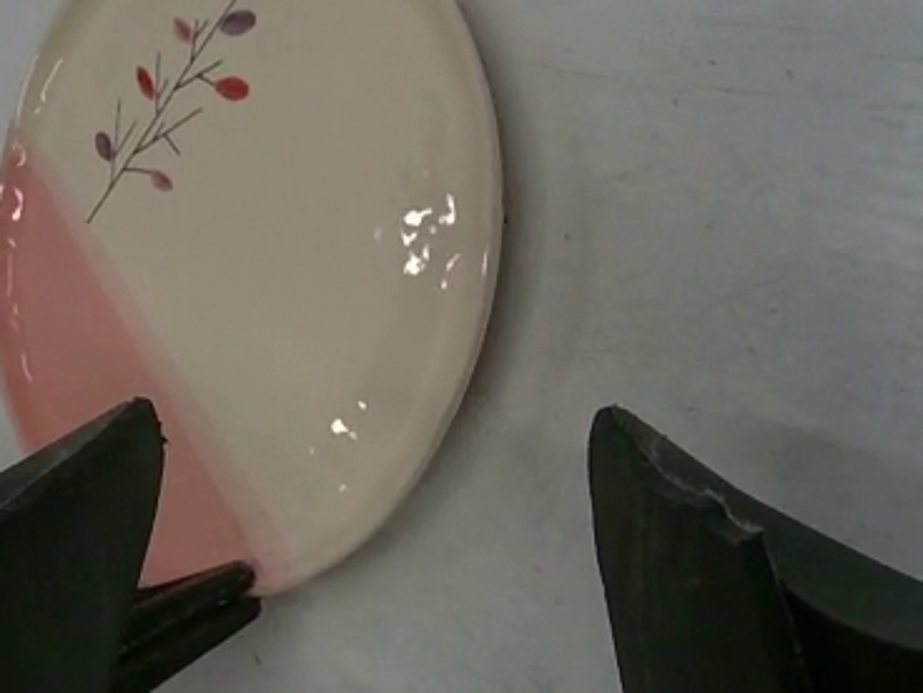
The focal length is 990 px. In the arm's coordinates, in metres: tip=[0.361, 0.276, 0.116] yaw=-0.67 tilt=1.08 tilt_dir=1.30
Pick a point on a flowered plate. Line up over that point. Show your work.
Flowered plate: at (249, 227)
Going straight down, the gripper lands at: (635, 412)
Error right in the picture ≈ -0.114 m
Error up in the picture ≈ 0.052 m
Picture right, in the arm's axes = (cos(yaw), sin(yaw)) = (cos(-0.67), sin(-0.67)) = (0.784, -0.621)
Picture up, in the arm's axes = (-sin(yaw), cos(yaw)) = (0.621, 0.784)
Move = error right × picture right + error up × picture up = -0.114 × (0.784, -0.621) + 0.052 × (0.621, 0.784) = (-0.057, 0.112) m
Goal = tip + move = (0.361, 0.276) + (-0.057, 0.112) = (0.304, 0.388) m
Length of the move = √((-0.057)² + 0.112²) = 0.126 m
Lined up before moving (within 0.02 m)? 0.126 ≥ 0.02, so no
